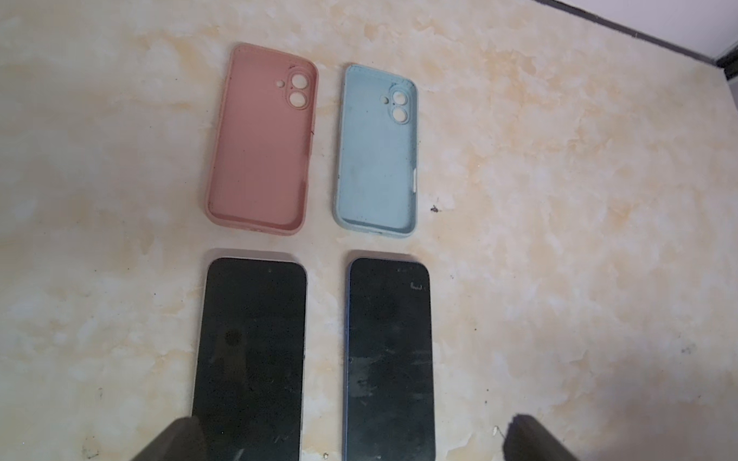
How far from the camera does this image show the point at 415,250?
1.051ft

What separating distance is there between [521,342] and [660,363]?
17.8 centimetres

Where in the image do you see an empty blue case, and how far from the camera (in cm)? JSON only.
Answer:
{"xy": [378, 147], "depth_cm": 33.4}

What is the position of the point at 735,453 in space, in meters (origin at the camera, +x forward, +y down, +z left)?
(0.397, 0.218, -0.381)

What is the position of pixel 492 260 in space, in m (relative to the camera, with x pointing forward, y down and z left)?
(0.348, 0.026, -0.115)

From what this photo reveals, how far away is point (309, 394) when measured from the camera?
257 mm

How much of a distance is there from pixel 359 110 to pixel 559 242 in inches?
9.45

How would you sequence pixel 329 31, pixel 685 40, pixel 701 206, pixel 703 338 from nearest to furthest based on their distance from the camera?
pixel 329 31, pixel 703 338, pixel 701 206, pixel 685 40

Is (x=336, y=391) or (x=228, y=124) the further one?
(x=228, y=124)

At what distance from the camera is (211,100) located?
28.7cm

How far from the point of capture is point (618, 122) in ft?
1.580

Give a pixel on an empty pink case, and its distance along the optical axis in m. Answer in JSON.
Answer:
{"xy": [262, 139], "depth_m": 0.291}

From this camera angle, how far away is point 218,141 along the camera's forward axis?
10.94 inches

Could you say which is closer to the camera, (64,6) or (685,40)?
(64,6)

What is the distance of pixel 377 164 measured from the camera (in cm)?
32.8

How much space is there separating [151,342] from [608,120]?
0.543 metres

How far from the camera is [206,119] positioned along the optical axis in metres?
0.281

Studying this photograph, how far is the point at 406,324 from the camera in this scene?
28.9cm

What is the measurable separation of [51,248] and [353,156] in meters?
0.226
